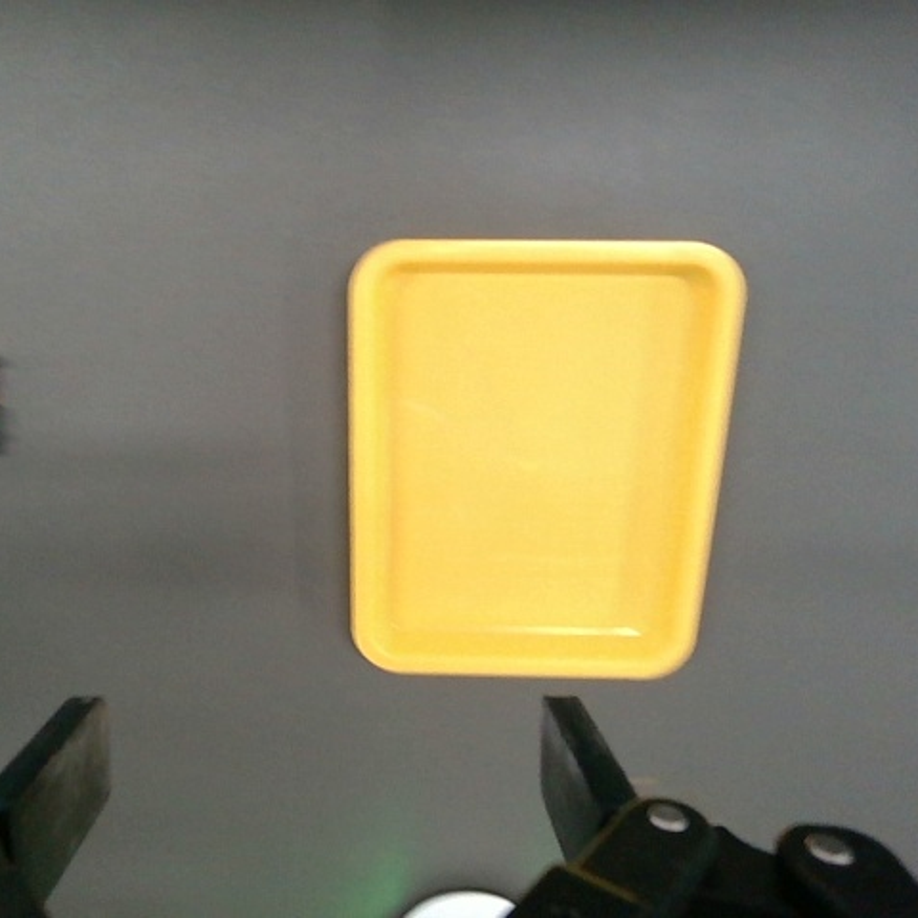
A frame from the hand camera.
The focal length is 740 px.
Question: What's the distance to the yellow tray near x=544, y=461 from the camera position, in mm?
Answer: 566 millimetres.

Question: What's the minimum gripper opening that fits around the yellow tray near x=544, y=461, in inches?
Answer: About 10.7 inches.

